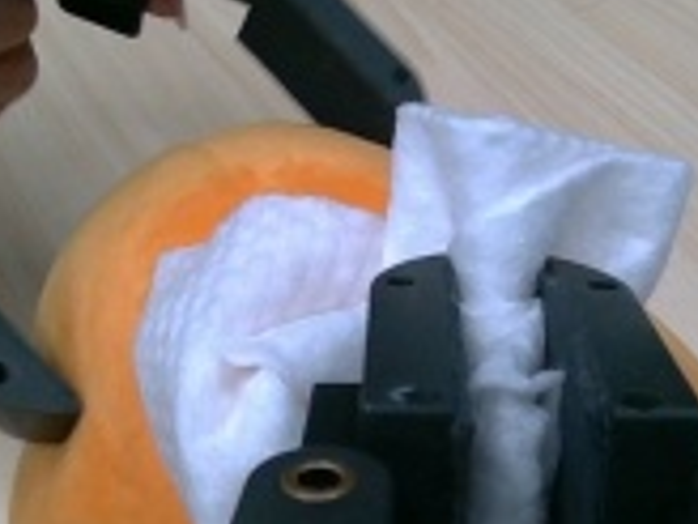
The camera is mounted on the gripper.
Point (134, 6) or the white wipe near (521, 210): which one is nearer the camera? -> white wipe near (521, 210)
